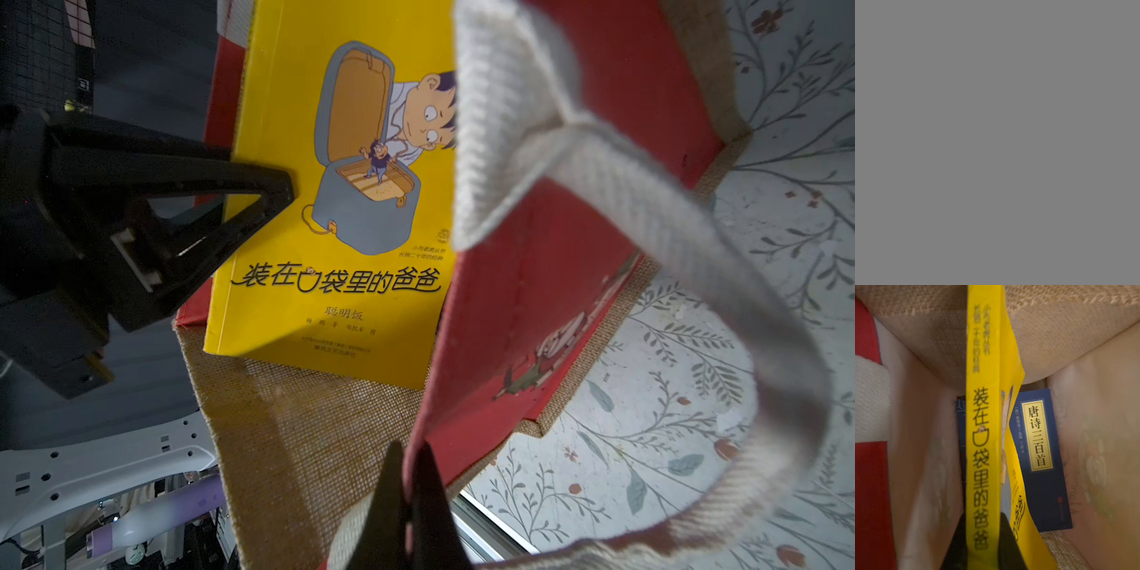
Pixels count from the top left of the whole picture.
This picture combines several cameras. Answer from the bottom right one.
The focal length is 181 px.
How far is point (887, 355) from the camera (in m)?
0.090
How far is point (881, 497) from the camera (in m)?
0.081
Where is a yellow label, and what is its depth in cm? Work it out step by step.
Pixel: (1039, 454)
Edge pixels: (1026, 436), (1047, 433)
Size in pixels = sqrt((1047 - 1026)^2 + (436 - 433)^2) = 21 px
Physical size: about 2.7 cm
Distance from the camera = focal length * physical size / size in pixels = 181 * 2.7 / 21 = 23.3 cm
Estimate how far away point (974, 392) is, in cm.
6.4
